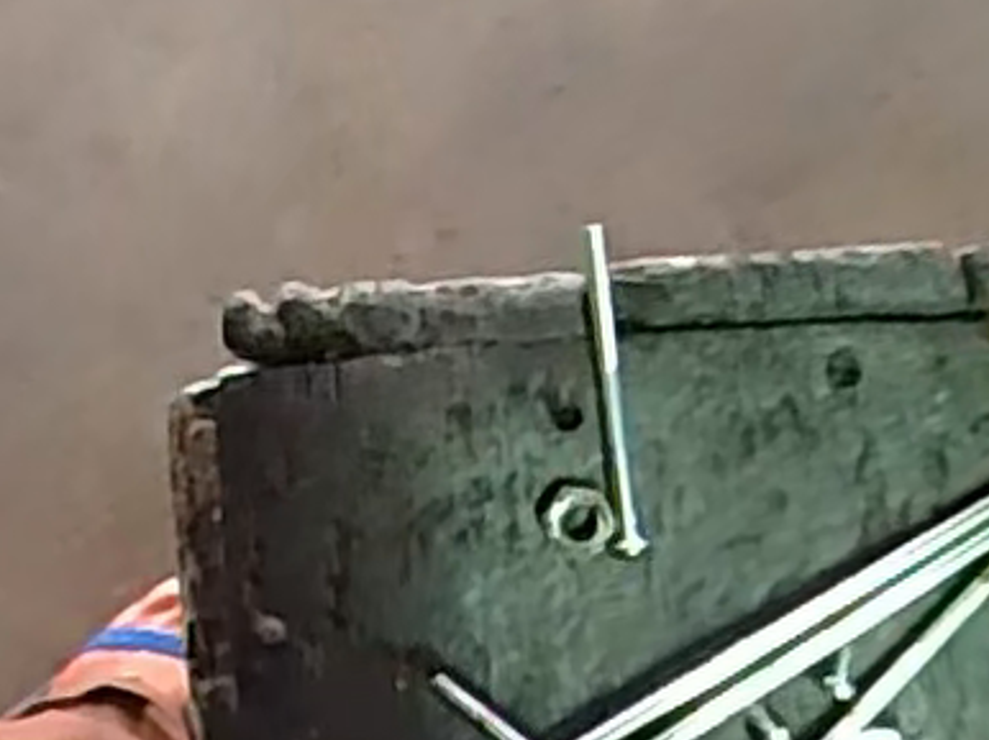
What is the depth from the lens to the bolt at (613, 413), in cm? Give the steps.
Edge pixels: (596, 223), (630, 559)
Physical size across the view ~ 8.4 cm
Apparent size = sqrt((630 - 596)**2 + (559 - 223)**2) = 338 px
Focal length ~ 1610 px
Depth = focal length * physical size / apparent size = 1610 * 8.4 / 338 = 40.0 cm
